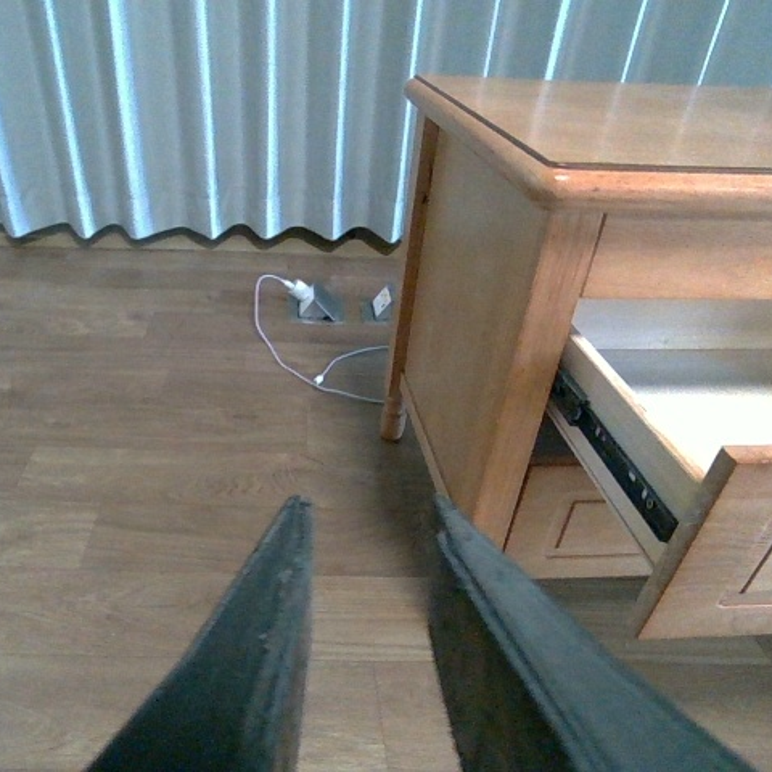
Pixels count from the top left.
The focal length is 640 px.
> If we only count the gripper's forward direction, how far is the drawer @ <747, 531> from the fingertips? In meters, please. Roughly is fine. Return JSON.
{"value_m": 0.17}
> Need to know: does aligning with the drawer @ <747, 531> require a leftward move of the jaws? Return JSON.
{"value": false}
